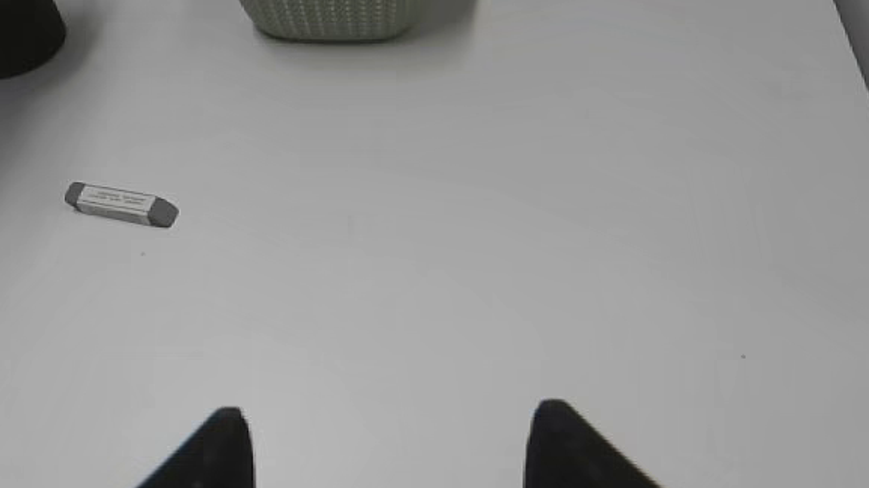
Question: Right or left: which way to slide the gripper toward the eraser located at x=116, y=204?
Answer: Left

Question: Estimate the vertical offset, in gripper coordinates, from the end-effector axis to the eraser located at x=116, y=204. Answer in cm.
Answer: 5.3cm down

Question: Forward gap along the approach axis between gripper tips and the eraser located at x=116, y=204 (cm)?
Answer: 33.2cm

